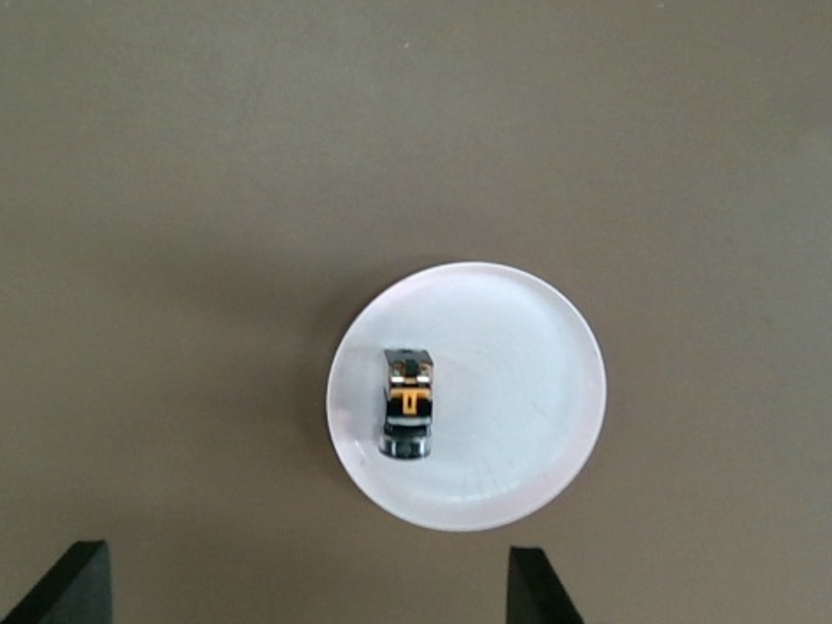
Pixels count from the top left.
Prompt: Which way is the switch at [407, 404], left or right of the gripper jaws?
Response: Right.

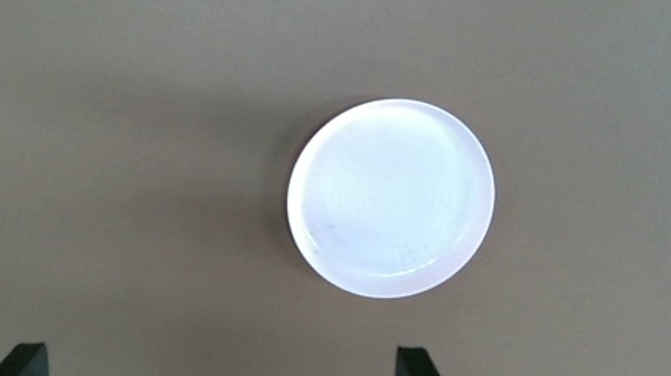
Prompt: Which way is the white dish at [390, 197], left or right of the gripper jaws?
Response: Right.

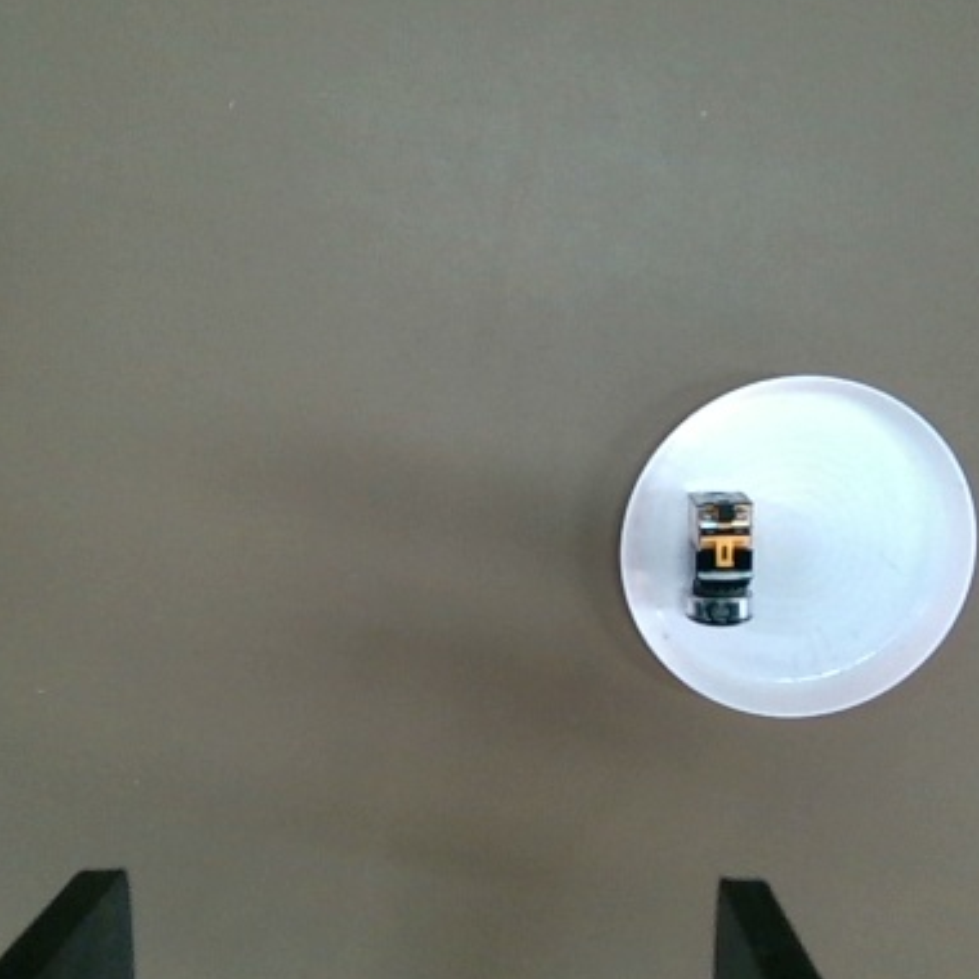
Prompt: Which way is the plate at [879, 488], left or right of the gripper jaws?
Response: Right.

